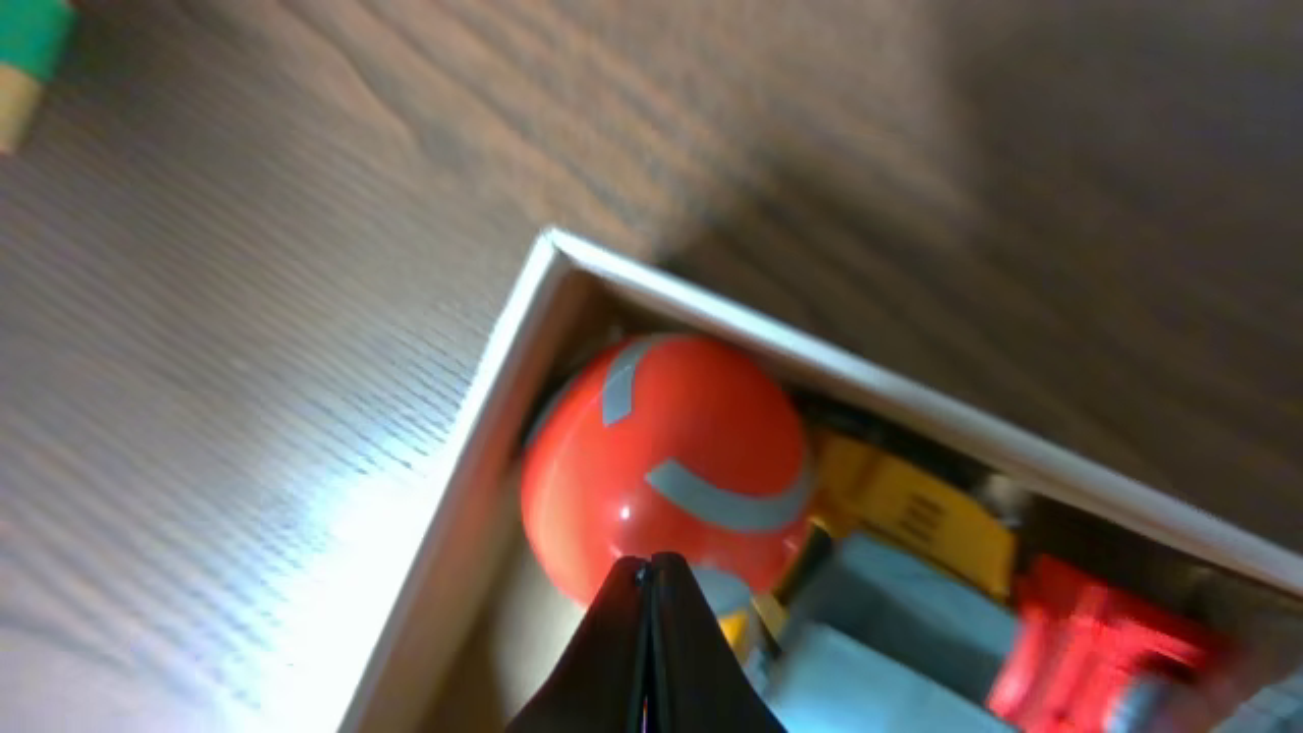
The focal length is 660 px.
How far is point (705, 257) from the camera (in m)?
0.19
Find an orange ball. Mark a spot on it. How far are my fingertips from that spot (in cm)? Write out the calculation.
Where the fingertips would meet: pixel (644, 606), depth ≈ 9.5 cm
Orange ball: pixel (666, 471), depth ≈ 11.9 cm
Forward = object depth - fingertip depth = 11.9 - 9.5 = 2.4 cm
Right of the fingertips ≈ 0.4 cm
Down from the fingertips ≈ -1.5 cm
Total distance = √(forward² + right² + down²) = √(2.4² + 0.4² + (-1.5)²) = 2.9 cm
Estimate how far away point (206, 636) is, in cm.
20.0
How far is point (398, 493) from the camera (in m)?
0.20
